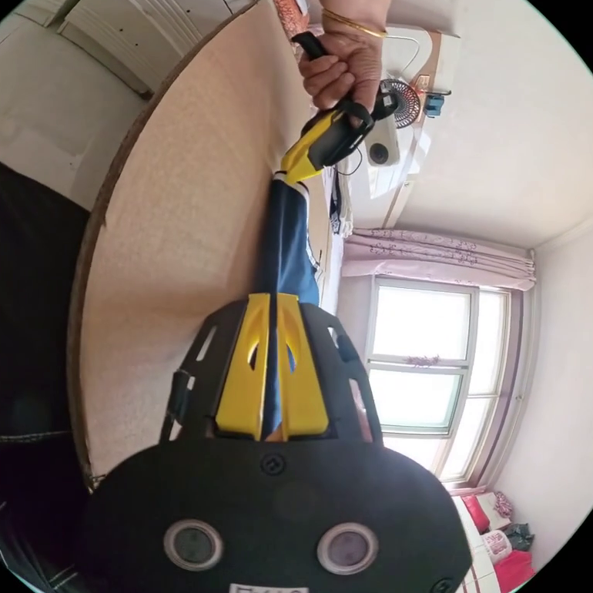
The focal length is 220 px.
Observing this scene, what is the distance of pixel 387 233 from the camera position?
11.201 feet

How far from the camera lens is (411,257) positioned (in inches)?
131.89

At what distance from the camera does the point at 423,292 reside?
3694 millimetres

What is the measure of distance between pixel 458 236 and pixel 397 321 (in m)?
2.06

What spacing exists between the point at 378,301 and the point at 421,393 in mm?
1906

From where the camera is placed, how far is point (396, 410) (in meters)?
3.42

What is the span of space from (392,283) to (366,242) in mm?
962

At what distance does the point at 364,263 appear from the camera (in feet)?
11.26

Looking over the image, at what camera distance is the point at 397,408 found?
343.2 cm

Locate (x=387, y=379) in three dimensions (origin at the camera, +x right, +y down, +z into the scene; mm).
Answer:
(1663, 1465, 3548)

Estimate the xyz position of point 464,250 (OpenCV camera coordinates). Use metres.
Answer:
(3.026, -0.804, 3.179)

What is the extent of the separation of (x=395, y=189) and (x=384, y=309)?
2.13 m

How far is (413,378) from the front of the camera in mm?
3477

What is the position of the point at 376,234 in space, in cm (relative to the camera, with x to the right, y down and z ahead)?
(137.0, -103.5, 344.0)

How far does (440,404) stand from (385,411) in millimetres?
1115

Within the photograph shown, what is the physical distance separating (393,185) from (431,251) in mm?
1605

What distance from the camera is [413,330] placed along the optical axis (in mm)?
3635

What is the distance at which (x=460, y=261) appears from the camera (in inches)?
125.65
